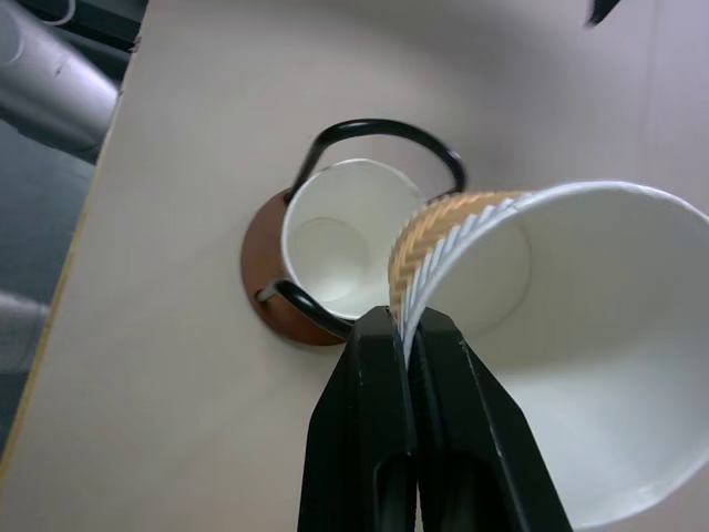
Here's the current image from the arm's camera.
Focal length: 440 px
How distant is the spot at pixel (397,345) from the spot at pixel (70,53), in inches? 20.5 inches.
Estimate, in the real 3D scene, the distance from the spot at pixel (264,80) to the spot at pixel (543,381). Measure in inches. 10.2 inches.
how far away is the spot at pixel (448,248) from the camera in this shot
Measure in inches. 3.1 inches.
